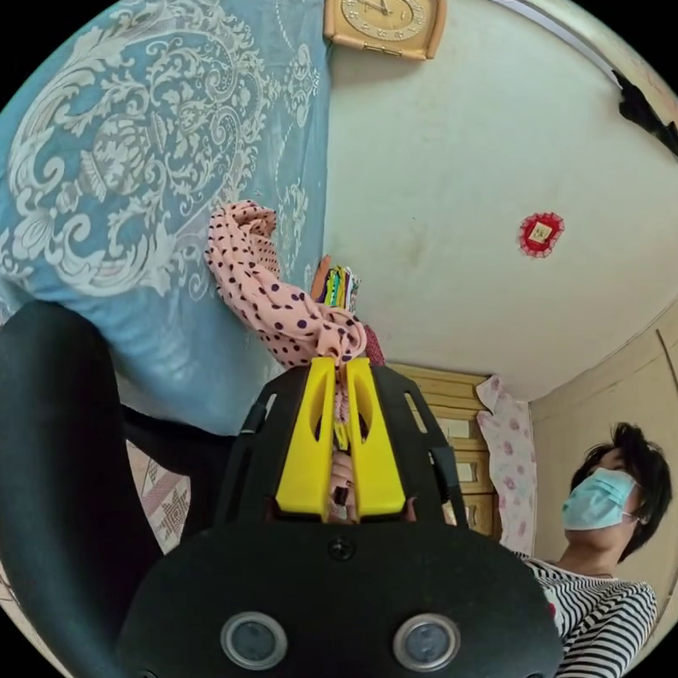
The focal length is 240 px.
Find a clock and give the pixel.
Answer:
(385,14)

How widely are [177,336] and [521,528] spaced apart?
270.2cm

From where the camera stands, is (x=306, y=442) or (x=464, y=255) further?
(x=464, y=255)

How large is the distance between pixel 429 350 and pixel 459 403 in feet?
2.008

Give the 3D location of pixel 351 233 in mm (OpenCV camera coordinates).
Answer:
(68, -573, 1249)

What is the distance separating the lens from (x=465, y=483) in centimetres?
169.7

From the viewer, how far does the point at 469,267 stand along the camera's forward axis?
4.272 feet

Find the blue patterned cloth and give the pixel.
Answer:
(124, 163)

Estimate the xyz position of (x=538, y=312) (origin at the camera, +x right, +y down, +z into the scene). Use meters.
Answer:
(1.510, -0.247, 1.457)

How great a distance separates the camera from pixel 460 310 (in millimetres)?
1630

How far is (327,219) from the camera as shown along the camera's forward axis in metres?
1.183

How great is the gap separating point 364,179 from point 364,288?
72.6 centimetres

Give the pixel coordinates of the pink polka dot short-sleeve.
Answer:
(269,291)

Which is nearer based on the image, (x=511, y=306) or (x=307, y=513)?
(x=307, y=513)

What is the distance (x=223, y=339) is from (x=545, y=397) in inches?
154.12

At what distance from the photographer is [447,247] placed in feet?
4.032

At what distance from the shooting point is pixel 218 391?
1.260 ft

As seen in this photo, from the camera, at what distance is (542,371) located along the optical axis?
6.915 feet

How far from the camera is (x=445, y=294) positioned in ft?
5.013

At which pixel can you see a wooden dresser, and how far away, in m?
(457,428), 1.986 m
